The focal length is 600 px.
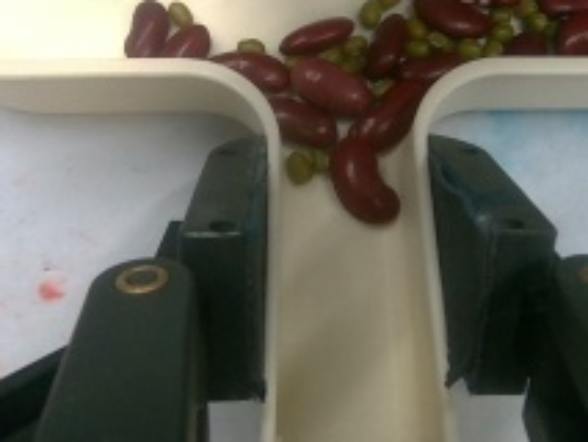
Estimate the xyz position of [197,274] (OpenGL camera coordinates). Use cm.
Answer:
(-1.1, -0.6, -6.9)

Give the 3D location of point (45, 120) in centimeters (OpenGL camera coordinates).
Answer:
(-4.9, 2.0, -12.0)

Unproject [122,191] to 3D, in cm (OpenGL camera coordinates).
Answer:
(-3.3, 0.6, -11.6)

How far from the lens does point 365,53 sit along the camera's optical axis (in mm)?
111

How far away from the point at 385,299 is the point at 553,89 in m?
0.044

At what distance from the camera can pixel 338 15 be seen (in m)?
0.116

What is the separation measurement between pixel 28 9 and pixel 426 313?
95mm

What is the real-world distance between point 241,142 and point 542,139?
0.063 metres

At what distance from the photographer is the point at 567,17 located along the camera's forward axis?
0.110 m

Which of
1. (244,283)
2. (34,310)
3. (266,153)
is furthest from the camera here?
(34,310)

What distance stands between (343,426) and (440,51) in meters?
0.068

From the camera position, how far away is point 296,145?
4.22 inches

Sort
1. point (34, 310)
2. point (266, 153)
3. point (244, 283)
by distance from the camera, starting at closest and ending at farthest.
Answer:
point (244, 283), point (266, 153), point (34, 310)

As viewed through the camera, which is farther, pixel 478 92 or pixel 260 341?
pixel 478 92

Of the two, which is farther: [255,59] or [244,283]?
[255,59]

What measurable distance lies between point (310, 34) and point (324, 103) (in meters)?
0.014

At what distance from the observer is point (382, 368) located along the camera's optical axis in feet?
0.318

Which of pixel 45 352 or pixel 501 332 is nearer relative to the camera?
pixel 501 332

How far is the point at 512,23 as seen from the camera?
4.40 inches

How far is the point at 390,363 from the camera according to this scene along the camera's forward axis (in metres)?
0.097

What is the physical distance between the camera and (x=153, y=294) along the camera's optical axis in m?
0.064

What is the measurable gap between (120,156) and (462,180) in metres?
0.069

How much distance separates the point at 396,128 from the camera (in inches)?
4.09
